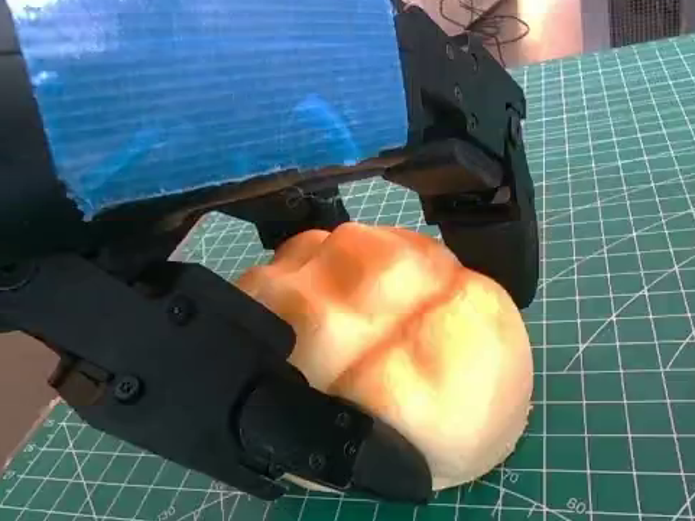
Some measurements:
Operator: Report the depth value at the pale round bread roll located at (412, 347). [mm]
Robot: approx. 115 mm
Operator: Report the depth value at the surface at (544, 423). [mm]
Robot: approx. 133 mm
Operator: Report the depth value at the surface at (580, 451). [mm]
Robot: approx. 125 mm
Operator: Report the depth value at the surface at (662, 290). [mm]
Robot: approx. 154 mm
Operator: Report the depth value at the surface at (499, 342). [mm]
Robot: approx. 116 mm
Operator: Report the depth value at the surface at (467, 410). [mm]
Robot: approx. 111 mm
